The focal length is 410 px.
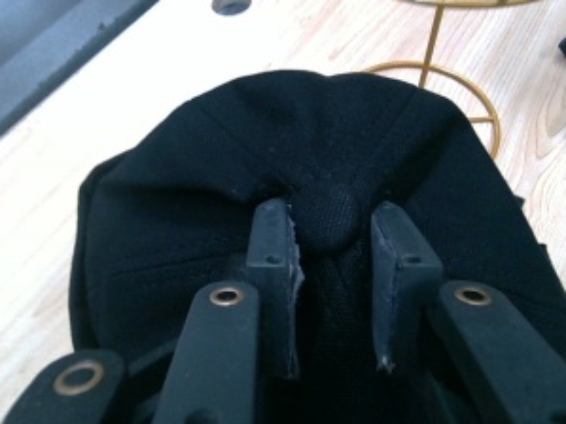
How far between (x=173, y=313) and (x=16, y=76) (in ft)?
5.217

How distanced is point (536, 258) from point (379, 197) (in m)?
0.050

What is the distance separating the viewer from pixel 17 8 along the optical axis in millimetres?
1534

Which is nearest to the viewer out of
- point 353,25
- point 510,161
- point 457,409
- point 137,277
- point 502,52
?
point 457,409

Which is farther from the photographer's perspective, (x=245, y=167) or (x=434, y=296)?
(x=245, y=167)

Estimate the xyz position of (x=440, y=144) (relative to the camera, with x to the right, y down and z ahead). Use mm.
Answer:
(52, -22, 135)

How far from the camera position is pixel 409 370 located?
85mm

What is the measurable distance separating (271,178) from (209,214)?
0.023m

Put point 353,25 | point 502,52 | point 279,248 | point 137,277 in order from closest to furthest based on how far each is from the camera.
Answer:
point 279,248
point 137,277
point 502,52
point 353,25

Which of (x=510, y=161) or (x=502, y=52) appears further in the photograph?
(x=502, y=52)

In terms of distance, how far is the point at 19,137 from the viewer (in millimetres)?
425

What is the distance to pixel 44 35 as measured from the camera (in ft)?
4.744

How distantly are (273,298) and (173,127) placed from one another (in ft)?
0.311

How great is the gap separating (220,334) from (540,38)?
19.32 inches

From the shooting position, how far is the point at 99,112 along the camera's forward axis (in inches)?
16.92

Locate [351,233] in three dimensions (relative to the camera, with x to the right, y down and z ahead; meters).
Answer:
(0.017, 0.005, 0.103)

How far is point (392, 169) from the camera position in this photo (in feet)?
0.387

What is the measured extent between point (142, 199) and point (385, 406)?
9.7 cm

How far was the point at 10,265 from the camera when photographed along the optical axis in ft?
1.166

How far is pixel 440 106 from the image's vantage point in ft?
0.447

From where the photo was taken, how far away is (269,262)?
0.268 feet

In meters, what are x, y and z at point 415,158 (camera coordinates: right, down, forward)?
(0.040, -0.016, 0.125)

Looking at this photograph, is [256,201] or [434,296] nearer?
[434,296]
